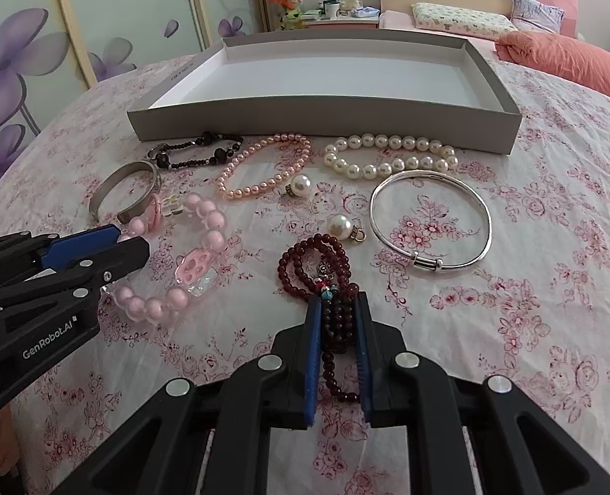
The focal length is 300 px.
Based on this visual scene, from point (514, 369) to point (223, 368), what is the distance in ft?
0.41

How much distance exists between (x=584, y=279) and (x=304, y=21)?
204.8 centimetres

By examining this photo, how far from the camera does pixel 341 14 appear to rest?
1.51 metres

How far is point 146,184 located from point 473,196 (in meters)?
0.23

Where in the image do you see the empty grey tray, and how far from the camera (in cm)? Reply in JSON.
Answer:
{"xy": [324, 126], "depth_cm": 19.6}

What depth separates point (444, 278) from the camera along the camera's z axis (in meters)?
0.13

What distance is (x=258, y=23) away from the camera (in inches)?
68.70

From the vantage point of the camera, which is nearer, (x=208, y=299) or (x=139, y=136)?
(x=208, y=299)

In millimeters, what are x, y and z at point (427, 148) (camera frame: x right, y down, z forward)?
(81, -65, 181)

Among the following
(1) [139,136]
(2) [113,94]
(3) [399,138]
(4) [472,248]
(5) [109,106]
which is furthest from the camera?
(2) [113,94]

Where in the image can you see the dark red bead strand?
(319,268)

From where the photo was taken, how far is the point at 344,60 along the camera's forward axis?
29.6 cm

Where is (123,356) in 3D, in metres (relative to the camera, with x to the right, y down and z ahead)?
(-0.094, 0.057, 0.127)

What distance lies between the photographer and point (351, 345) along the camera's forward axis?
118mm

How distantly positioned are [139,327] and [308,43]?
14.07 inches

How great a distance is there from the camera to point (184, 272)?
14.8cm

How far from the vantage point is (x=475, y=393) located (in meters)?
0.07

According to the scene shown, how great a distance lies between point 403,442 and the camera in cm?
9.2

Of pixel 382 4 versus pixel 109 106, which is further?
pixel 382 4
